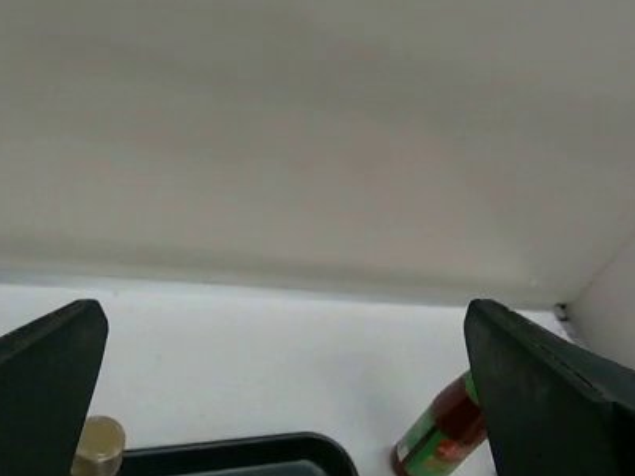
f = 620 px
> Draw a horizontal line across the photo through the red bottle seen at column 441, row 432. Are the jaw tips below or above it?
In the photo, the jaw tips are above the red bottle seen at column 441, row 432.
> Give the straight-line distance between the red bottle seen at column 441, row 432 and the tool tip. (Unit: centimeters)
About 40.4cm straight-line.
